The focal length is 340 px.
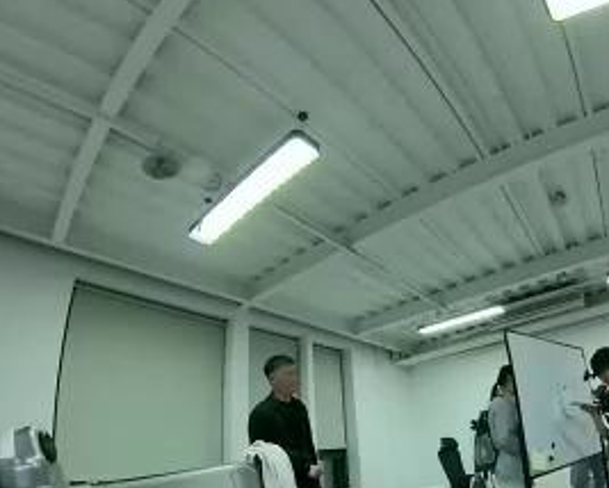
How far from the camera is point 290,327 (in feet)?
13.895

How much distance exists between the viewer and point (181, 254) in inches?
130.19

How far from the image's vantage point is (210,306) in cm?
367.9

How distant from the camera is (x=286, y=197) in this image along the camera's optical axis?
105.38 inches

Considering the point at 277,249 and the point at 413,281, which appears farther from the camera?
the point at 413,281

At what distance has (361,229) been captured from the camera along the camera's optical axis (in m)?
2.785

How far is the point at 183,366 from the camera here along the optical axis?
3.379 m

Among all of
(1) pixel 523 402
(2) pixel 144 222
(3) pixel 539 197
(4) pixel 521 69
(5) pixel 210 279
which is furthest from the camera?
(5) pixel 210 279

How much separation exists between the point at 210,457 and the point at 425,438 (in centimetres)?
315.6

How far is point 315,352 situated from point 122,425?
247.6 centimetres

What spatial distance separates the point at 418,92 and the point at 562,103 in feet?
2.865

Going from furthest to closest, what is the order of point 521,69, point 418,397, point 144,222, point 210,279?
point 418,397 > point 210,279 > point 144,222 > point 521,69

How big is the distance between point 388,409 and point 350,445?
2.893 ft

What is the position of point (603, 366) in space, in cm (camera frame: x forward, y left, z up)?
(143.7, -174.0, -62.8)

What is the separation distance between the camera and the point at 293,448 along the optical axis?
6.060 feet

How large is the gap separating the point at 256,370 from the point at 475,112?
128.87 inches

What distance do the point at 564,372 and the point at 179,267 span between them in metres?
3.386

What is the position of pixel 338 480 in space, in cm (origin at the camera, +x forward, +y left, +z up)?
(378.9, -28.4, -300.2)

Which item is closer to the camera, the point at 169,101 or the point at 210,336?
the point at 169,101

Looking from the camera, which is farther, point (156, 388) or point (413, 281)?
point (413, 281)

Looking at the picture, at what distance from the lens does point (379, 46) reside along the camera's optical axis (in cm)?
169.3

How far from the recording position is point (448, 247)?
3.123 meters

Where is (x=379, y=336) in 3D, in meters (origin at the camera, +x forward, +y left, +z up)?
(4.745, -1.041, -1.294)
